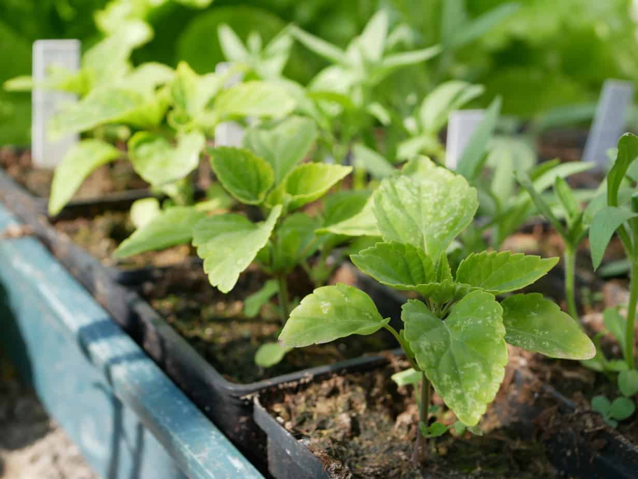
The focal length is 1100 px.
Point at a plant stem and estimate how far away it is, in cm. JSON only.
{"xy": [423, 419], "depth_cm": 41.6}
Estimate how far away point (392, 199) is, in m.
0.41
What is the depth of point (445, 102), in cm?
61.2
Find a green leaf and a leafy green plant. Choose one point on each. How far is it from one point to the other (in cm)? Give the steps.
Green leaf: pixel (460, 351), depth ≈ 36.6 cm
Leafy green plant: pixel (448, 298), depth ≈ 39.8 cm
Offset across the image ≈ 1.6 cm
Depth offset = 39.8 - 36.6 = 3.2 cm
Total distance = sqrt(offset across the image^2 + depth offset^2) = sqrt(1.6^2 + 3.2^2) = 3.6 cm
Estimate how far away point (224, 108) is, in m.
0.56
